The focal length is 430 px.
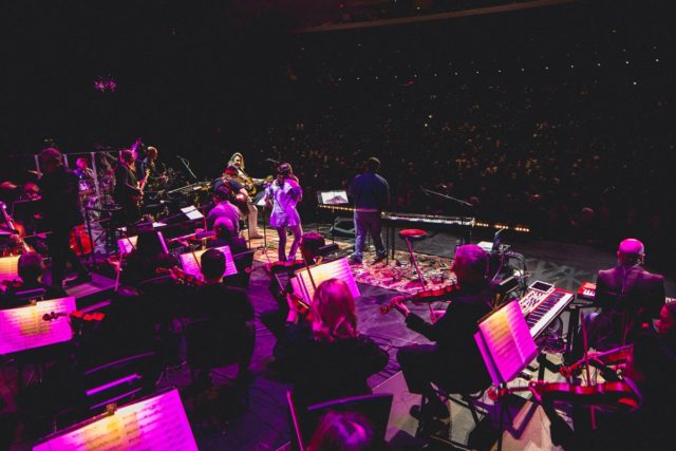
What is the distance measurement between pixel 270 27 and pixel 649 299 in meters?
10.6

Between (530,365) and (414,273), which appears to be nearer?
(530,365)

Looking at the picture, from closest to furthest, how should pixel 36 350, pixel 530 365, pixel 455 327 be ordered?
pixel 455 327 → pixel 36 350 → pixel 530 365

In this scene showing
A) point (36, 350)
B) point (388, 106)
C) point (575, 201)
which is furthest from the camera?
point (388, 106)

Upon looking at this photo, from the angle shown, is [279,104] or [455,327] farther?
[279,104]

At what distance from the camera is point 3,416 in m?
3.74

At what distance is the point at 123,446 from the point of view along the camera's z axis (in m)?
1.97

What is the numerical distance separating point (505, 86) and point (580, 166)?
2.50 metres

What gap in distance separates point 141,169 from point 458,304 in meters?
8.38

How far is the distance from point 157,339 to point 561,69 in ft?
31.7

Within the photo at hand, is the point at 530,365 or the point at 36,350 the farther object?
the point at 530,365

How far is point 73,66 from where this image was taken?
12008 mm

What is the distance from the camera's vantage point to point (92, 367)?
124 inches

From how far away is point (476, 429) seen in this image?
3.42m

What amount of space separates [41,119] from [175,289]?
12.2 m

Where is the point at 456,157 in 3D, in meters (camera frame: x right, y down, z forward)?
(2.98, -1.70, 10.81)

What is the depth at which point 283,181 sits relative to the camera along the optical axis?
292 inches

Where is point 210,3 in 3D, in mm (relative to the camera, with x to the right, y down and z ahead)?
(-2775, -4837, 9391)

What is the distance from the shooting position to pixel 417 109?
11273 millimetres

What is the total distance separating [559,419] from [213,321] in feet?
8.43

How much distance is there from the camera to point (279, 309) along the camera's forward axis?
14.1 feet

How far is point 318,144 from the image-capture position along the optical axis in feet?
41.8

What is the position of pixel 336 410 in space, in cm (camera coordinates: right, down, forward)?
(-1, 84, 195)
